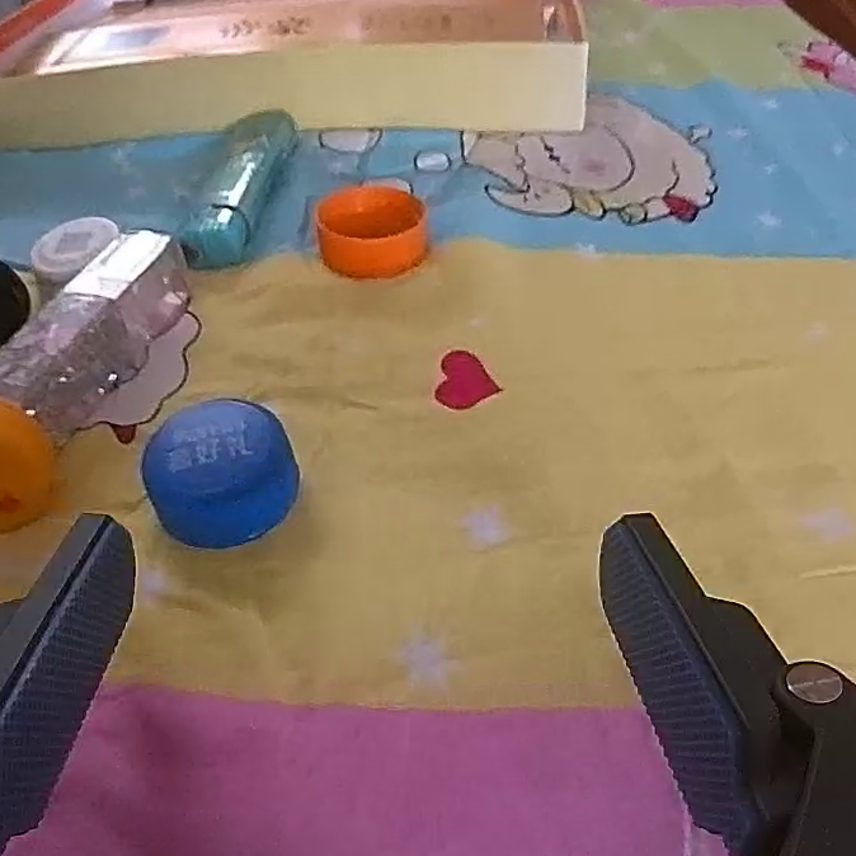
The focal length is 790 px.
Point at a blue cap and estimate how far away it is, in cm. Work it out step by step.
Position in the image: (219, 471)
Edge pixels: (148, 498), (293, 450)
Span in pixels = sqrt((293 - 148)^2 + (498 - 450)^2) = 153 px
Actual span ≈ 2.9 cm
Distance = focal length * actual span / span in pixels = 790 * 2.9 / 153 = 15.0 cm
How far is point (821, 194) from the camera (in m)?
0.226
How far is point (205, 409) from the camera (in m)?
0.153
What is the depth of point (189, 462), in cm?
14.1
